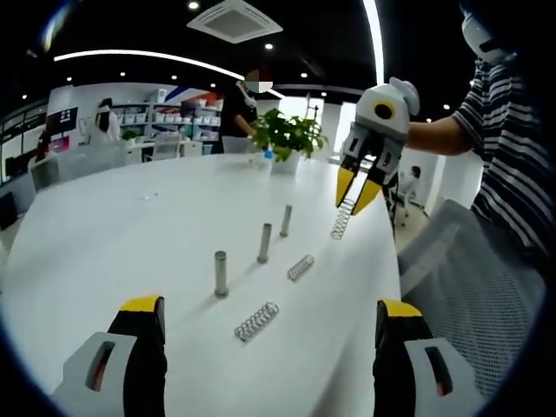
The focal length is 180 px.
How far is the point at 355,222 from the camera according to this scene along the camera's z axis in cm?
44.2

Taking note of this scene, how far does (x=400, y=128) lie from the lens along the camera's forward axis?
0.171 metres

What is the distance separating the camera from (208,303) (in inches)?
6.85

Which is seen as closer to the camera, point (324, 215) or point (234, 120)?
point (324, 215)

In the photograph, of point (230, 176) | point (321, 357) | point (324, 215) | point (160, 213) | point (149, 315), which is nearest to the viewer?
point (149, 315)

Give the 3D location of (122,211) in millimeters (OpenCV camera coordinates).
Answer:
(-347, -9, 315)

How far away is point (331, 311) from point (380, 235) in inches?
11.33

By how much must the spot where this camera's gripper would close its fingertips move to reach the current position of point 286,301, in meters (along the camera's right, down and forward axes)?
(0.010, 0.041, 0.079)

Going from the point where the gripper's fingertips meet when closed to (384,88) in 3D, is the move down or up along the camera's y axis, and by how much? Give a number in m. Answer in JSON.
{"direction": "up", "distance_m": 0.216}

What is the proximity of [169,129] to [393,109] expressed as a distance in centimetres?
547.3

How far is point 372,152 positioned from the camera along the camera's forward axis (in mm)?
225

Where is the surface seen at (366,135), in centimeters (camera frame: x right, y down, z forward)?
(12.5, -10.8, 21.1)

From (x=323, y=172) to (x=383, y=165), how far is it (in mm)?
1017

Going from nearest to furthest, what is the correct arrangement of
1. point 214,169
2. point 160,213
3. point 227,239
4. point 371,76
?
point 227,239
point 160,213
point 214,169
point 371,76

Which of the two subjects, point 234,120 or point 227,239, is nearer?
point 227,239

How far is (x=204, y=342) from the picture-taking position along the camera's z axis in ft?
0.425

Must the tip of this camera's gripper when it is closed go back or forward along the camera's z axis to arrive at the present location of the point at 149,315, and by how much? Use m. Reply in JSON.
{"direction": "back", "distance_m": 0.054}

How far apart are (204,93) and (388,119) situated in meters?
5.905

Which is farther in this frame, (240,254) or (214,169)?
(214,169)

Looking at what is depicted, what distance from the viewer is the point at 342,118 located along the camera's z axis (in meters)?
4.362

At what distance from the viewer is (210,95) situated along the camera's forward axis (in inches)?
175.38

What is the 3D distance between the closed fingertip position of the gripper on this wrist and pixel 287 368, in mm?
76

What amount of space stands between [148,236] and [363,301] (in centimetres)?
34.5

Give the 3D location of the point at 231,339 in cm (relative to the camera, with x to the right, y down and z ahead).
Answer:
(-4.0, 11.6, 14.0)

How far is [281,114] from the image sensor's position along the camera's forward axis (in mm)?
852

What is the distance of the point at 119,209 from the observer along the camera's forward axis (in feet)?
1.044

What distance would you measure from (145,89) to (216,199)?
5381 mm
